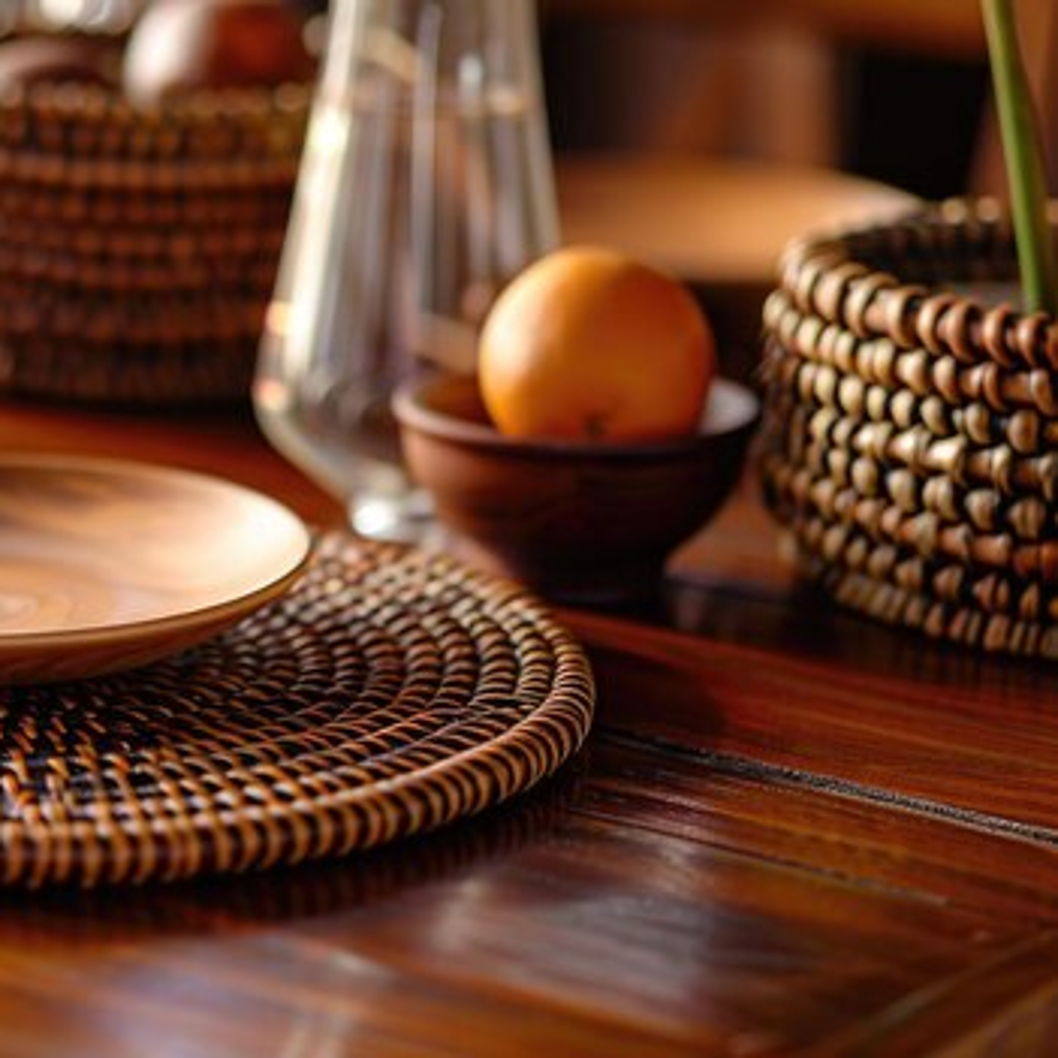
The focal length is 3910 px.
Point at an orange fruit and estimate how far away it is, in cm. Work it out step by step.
Position in the image: (595, 351)
Opposite edges: (480, 345), (715, 357)
Span in pixels = √((715 - 480)² + (357 - 345)²) = 235 px
True span ≈ 7.5 cm
Distance from the camera = focal length · true span / span in pixels = 3910 · 7.5 / 235 = 124.8 cm
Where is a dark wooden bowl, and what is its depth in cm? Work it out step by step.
Position in the image: (571, 492)
Opposite edges: (417, 480), (721, 501)
Span in pixels = √((721 - 417)² + (501 - 480)²) = 305 px
True span ≈ 9.8 cm
Distance from the camera = focal length · true span / span in pixels = 3910 · 9.8 / 305 = 125.6 cm
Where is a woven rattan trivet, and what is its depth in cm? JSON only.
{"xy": [1, 764], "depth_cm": 106.9}
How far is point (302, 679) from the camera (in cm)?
114.4
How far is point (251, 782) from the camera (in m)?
1.06
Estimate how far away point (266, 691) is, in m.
1.13
